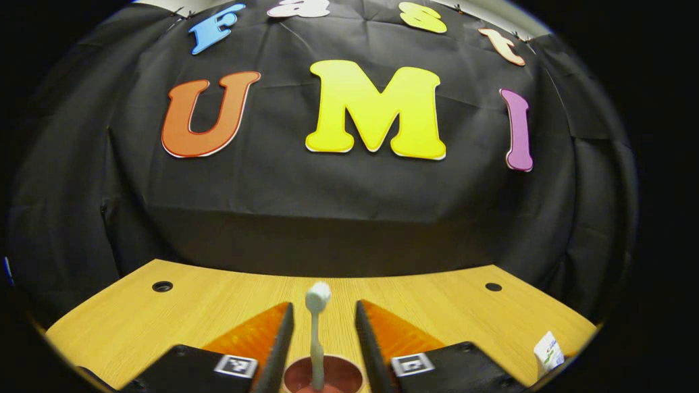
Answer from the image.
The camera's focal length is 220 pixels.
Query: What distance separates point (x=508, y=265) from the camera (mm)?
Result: 586
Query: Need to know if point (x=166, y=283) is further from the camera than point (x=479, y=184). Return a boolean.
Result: false
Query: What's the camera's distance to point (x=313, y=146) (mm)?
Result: 490
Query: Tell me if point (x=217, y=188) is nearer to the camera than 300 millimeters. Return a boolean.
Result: false
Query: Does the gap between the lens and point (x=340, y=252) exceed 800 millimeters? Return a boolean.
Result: false
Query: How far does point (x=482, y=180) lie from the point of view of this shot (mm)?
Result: 542
